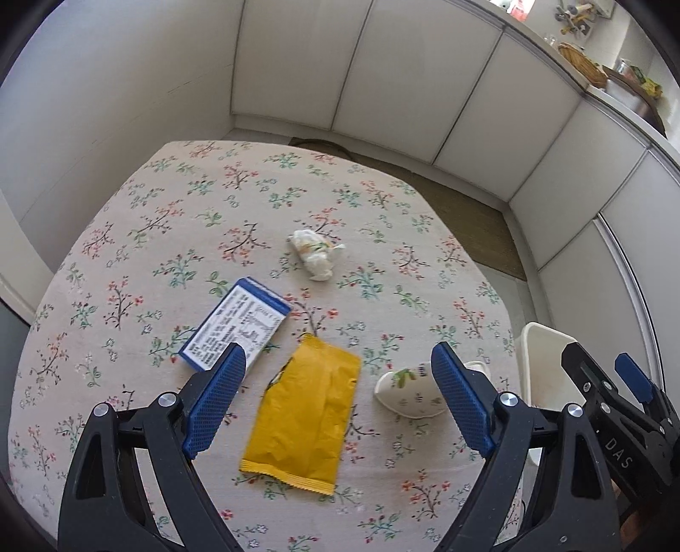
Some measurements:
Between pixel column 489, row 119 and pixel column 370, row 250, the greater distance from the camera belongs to pixel column 489, row 119.
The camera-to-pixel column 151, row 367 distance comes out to 17.7 centimeters.
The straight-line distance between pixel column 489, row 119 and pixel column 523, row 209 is 38.9 centimeters.
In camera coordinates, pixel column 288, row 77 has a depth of 67.2 centimeters.
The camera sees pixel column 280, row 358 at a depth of 21.9 centimeters.
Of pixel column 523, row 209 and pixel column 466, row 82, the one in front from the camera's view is pixel column 466, row 82.
